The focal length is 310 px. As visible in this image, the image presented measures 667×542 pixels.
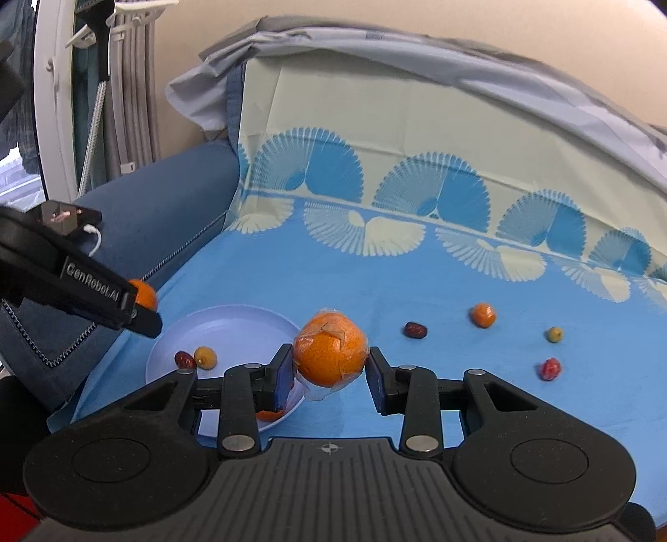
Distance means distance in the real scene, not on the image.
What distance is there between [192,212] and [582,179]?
2.912 feet

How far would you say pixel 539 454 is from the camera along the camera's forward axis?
0.150ft

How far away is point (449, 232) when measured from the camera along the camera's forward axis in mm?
673

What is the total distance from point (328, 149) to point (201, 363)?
20.89 inches

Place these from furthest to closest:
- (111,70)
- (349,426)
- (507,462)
(111,70)
(349,426)
(507,462)

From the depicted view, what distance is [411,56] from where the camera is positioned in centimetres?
52.9

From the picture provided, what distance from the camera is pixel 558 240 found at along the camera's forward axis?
24.86 inches

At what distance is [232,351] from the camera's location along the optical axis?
36.9 centimetres

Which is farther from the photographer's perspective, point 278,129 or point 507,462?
point 278,129

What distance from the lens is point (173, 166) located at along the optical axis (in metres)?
0.546

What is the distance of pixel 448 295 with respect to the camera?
1.650ft

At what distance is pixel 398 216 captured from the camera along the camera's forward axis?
693mm

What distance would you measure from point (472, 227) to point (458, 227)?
3.5 cm

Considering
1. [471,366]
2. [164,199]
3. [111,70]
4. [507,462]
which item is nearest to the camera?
[507,462]

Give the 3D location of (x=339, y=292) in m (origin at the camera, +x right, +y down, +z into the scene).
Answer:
(0.012, 0.019, 0.503)

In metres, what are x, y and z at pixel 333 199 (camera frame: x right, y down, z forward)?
(0.005, -0.186, 0.702)

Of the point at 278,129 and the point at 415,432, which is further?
the point at 278,129

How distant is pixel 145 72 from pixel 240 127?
55.0cm

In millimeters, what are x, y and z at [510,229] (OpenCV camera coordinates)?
(427, -122, 654)

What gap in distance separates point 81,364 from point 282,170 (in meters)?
0.573

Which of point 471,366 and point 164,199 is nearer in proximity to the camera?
point 471,366

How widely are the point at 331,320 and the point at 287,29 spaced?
779 mm

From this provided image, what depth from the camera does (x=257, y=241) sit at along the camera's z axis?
618mm
